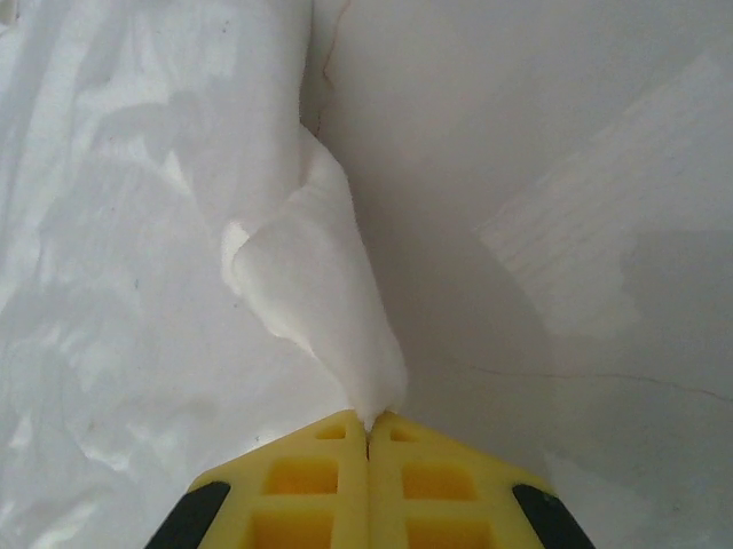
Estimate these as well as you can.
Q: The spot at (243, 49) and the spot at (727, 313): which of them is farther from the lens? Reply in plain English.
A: The spot at (243, 49) is further away.
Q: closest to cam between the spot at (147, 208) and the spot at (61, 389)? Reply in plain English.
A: The spot at (147, 208) is nearer.
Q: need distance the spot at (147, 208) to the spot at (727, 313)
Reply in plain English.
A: About 24.1 centimeters, straight-line.
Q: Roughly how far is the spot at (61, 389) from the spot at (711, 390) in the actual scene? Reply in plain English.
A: approx 33.5 centimeters
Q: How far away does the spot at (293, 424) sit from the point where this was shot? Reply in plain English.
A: I'd say 17.9 centimeters.
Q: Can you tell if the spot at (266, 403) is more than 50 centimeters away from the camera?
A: nope
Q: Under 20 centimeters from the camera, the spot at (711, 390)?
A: yep
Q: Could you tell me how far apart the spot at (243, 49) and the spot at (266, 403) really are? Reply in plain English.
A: Around 14.9 centimeters, point to point.
